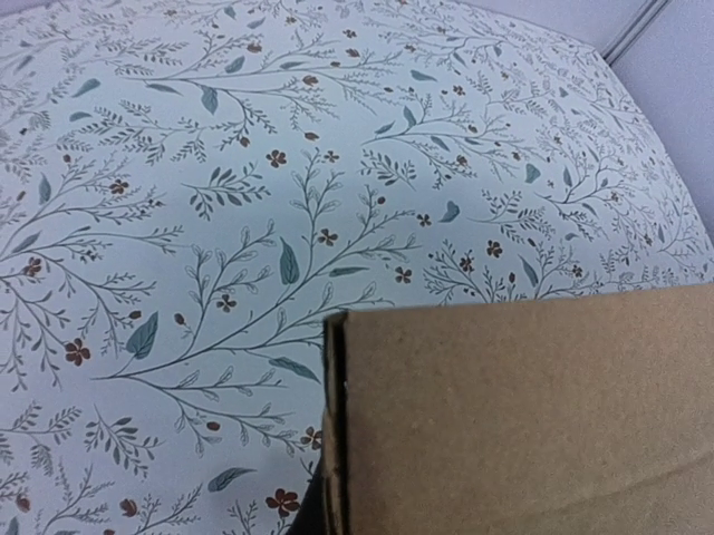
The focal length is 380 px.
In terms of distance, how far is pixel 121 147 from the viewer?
262 mm

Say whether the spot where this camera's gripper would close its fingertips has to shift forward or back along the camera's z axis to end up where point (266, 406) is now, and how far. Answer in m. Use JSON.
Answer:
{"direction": "forward", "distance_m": 0.129}

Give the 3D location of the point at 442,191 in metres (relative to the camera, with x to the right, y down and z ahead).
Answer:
(0.078, -0.062, 0.325)

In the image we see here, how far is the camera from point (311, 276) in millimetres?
263

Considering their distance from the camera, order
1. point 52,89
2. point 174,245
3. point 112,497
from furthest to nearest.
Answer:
point 52,89
point 174,245
point 112,497

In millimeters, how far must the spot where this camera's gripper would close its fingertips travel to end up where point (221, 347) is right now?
160

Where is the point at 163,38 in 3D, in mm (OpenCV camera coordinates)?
(-201, -237, 321)

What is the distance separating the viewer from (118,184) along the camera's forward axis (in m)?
0.251

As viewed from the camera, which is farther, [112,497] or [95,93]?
[95,93]

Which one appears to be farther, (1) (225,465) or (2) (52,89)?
(2) (52,89)

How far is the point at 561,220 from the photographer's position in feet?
1.166

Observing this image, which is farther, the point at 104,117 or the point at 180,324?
the point at 104,117

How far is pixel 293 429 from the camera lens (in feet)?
0.722

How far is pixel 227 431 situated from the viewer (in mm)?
209

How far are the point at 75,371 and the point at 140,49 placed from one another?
314 millimetres

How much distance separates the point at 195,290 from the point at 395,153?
0.204 meters

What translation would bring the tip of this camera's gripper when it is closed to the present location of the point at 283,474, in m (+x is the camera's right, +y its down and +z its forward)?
(-0.043, 0.078, 0.114)

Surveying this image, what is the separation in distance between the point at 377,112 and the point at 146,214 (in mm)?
226

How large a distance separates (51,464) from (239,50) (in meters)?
0.391

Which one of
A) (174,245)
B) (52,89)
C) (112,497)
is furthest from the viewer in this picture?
(52,89)

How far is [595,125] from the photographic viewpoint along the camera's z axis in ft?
1.525

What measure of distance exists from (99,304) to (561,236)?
40.6 cm

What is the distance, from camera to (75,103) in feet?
0.874

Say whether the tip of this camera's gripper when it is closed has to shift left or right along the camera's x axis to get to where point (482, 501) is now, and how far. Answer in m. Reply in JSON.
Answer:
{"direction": "right", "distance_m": 0.017}

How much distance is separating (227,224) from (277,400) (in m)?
0.127

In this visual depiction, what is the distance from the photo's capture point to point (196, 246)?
0.249 meters

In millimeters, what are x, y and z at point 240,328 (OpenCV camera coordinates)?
(-73, 43, 237)
